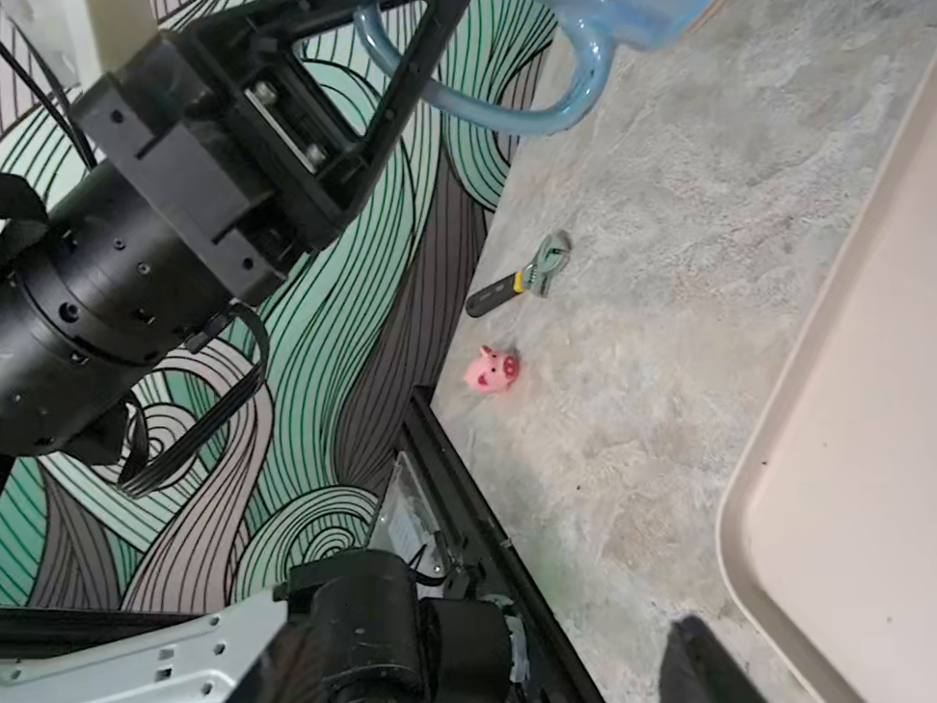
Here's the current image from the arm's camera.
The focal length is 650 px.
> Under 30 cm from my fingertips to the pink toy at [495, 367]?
no
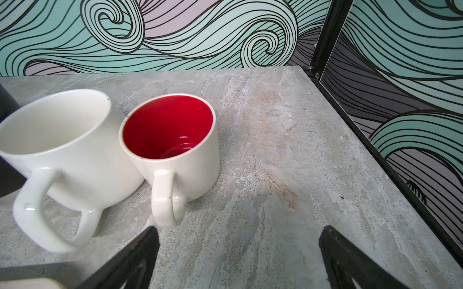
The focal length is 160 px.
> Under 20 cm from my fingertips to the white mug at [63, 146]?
yes
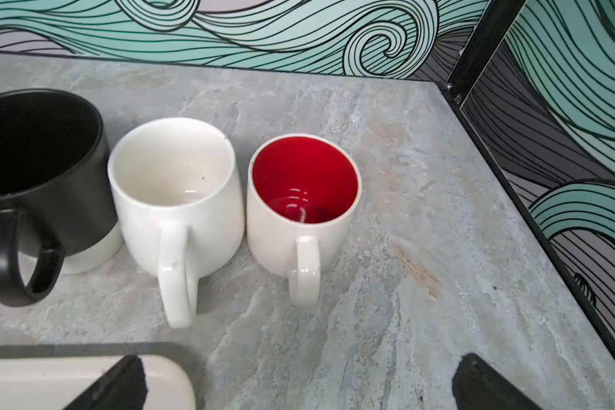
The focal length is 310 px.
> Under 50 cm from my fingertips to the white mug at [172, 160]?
yes
